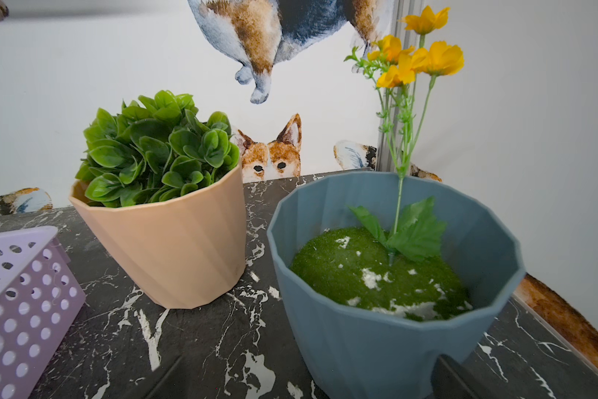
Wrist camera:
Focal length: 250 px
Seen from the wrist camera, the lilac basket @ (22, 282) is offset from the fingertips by 22 centimetres left.
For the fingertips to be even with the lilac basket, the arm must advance 9 centimetres.
